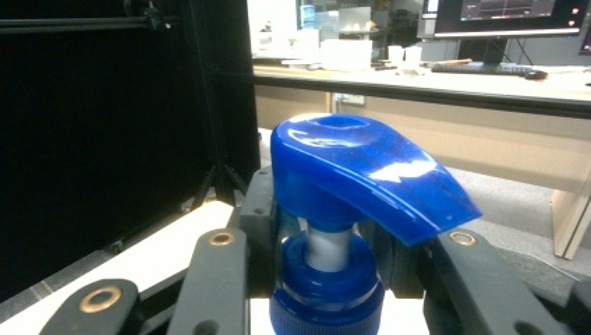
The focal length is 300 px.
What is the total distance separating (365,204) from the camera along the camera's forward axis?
61mm

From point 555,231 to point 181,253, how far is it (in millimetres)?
1750

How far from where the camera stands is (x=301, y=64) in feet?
5.578

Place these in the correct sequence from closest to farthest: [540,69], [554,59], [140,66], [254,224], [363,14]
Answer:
1. [254,224]
2. [140,66]
3. [540,69]
4. [554,59]
5. [363,14]

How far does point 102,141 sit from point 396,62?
5.114 ft

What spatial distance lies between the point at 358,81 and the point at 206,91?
72.8cm

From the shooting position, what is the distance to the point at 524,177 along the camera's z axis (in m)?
1.322

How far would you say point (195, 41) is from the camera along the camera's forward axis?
1328 mm

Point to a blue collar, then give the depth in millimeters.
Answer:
(325,293), 77 millimeters

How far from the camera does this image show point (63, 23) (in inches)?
39.38

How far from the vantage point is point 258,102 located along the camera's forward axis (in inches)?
79.56

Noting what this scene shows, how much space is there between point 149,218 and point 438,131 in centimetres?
144.5

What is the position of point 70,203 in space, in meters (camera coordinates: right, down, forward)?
(-0.859, 0.137, 1.149)

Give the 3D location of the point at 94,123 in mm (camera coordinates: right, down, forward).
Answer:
(-769, -167, 1151)

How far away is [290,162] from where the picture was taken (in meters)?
0.068

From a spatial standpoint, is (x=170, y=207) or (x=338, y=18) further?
(x=338, y=18)

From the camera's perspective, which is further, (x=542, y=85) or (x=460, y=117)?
(x=460, y=117)

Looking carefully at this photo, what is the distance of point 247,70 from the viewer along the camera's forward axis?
1332 millimetres
